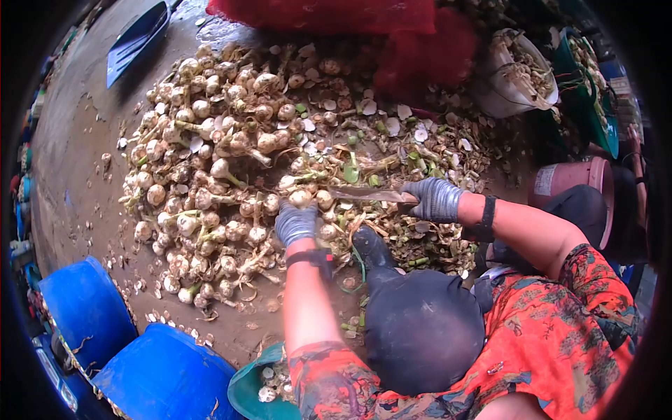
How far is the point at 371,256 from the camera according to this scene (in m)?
0.544

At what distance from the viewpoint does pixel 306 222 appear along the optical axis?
44.7 centimetres

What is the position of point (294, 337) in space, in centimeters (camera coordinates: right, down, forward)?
(-6.5, 18.7, 29.8)

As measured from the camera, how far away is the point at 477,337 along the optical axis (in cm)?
15.5

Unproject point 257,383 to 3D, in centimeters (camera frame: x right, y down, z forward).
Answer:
(-28.0, 58.1, 55.9)

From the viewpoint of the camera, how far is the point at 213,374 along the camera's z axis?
50.2 cm

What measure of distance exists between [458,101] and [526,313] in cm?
62.7

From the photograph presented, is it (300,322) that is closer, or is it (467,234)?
(300,322)

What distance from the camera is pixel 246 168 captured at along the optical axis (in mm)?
506

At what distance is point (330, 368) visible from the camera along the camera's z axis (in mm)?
237

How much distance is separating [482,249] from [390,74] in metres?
0.589

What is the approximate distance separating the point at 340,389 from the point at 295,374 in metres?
0.080

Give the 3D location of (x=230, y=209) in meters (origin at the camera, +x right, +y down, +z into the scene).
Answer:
(-0.291, -0.024, 0.547)

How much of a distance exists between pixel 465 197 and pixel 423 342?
10.70 inches

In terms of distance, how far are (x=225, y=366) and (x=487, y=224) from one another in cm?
88.1

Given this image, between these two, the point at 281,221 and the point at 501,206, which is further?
the point at 281,221

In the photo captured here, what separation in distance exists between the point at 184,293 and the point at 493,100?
1.142 metres

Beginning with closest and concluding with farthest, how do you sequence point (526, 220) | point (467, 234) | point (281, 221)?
1. point (526, 220)
2. point (467, 234)
3. point (281, 221)

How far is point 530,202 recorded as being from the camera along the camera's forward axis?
1.895 feet

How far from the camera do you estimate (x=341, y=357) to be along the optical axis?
263 mm

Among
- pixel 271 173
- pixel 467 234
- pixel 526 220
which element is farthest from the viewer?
pixel 271 173

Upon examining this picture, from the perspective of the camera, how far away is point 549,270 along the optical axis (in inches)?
8.74
